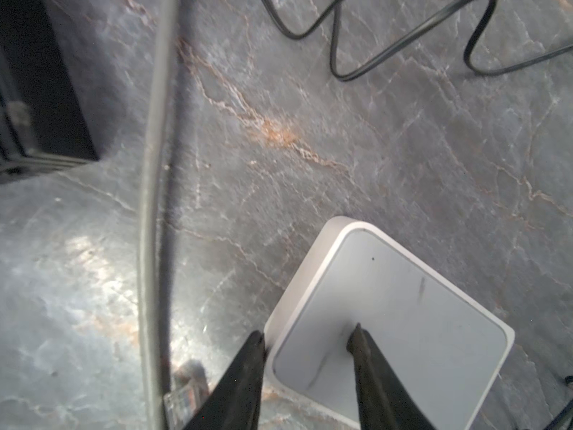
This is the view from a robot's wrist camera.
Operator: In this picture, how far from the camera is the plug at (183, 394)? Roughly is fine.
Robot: I'd say 0.11 m.
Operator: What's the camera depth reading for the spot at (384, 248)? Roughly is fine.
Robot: I'd estimate 0.09 m.
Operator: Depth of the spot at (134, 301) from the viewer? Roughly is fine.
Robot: Roughly 0.11 m from the viewpoint.
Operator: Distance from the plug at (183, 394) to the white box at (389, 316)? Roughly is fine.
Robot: They're about 0.09 m apart.
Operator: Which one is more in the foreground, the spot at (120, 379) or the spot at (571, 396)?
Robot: It's the spot at (120, 379).
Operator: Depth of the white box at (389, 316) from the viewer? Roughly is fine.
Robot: That's 0.10 m.
